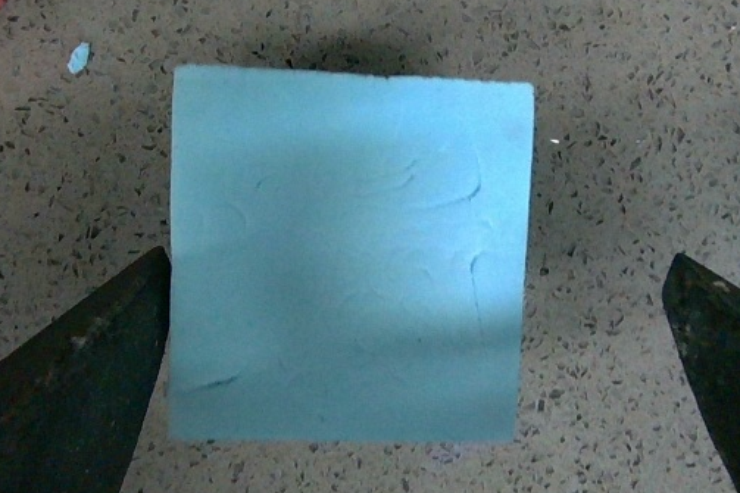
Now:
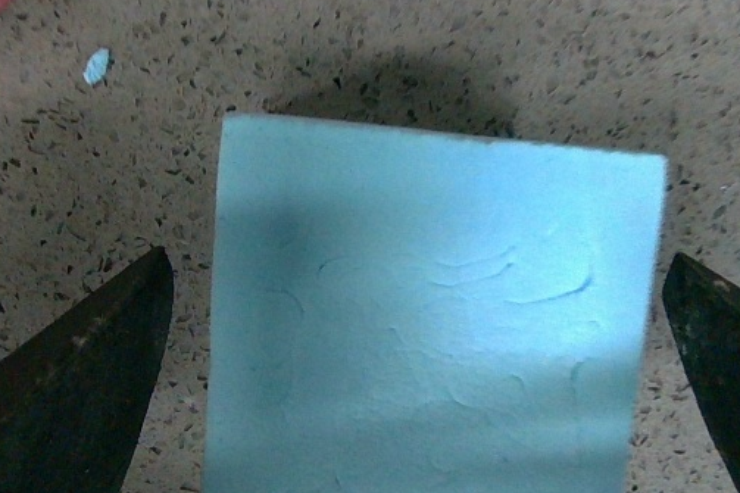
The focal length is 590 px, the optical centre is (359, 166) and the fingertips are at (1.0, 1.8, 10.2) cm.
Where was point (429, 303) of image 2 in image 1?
[348, 211]
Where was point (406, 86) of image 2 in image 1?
[350, 63]
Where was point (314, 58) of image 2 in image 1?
[267, 43]
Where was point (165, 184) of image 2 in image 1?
[142, 158]
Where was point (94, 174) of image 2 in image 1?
[80, 152]
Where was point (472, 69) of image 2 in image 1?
[407, 47]
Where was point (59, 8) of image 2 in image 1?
[45, 10]
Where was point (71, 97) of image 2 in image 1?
[57, 86]
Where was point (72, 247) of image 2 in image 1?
[62, 218]
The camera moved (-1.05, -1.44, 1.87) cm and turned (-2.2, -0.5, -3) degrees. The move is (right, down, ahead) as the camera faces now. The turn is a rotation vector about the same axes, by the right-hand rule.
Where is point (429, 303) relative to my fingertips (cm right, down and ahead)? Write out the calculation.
Same point in image 1: (348, 211)
Lens distortion: small
With the camera's turn undone = (348, 211) rotated by (2.2, 0.5, 3) degrees = (351, 188)
Shift in y = 188 - 303 = -115 px
Pixels from centre = 188 - 166 = 22 px
Depth = (focal length · move down - pixels from centre · move ahead) / shift = (590 · (-1.44) - 22 · 1.87) / (-115) = (-849.6 - 41.14) / (-115) = -890.74 / (-115) = 7.7 cm
Right of the camera = (x - centre x) · depth / focal length = (429 - 359) · 7.7 / 590 = 0.9 cm
Down from the camera = (y - centre y) · depth / focal length = (303 - 166) · 7.7 / 590 = 1.8 cm
From the fingertips = (right, down, depth) - fingertips = (0.9, 1.8, 7.7) - (1.0, 1.8, 10.2) = (-0.1, 0.0, -2.5) cm
Between the fingers? maybe
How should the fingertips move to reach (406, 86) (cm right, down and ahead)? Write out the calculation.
Same point in image 1: (350, 63)
Lens distortion: small
With the camera's turn undone = (350, 63) rotated by (2.2, 0.5, 3) degrees = (361, 39)
Shift in y = 39 - 86 = -47 px
Pixels from centre = 39 - 166 = -127 px
Depth = (focal length · move down - pixels from centre · move ahead) / shift = (590 · (-1.44) - (-127) · 1.87) / (-47) = (-849.6 - (-237.49)) / (-47) = -612.11 / (-47) = 13.0 cm
Right of the camera = (x - centre x) · depth / focal length = (406 - 359) · 13.0 / 590 = 1.0 cm
Down from the camera = (y - centre y) · depth / focal length = (86 - 166) · 13.0 / 590 = -1.8 cm
From the fingertips = (right, down, depth) - fingertips = (1.0, -1.8, 13.0) - (1.0, 1.8, 10.2) = (0.0, -3.6, 2.8) cm
Between the fingers? no
